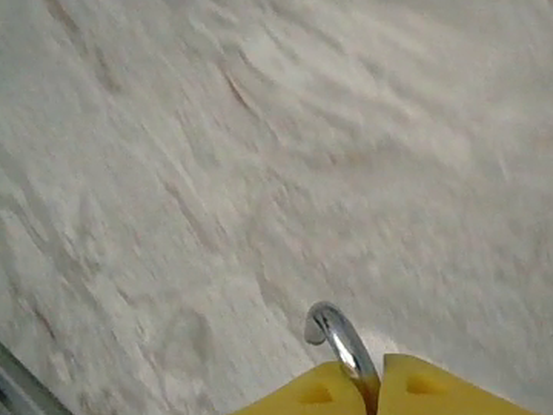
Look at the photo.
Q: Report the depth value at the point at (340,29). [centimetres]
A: 21.1 cm
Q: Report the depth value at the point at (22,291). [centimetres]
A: 36.9 cm
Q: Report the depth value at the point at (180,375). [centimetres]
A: 27.1 cm
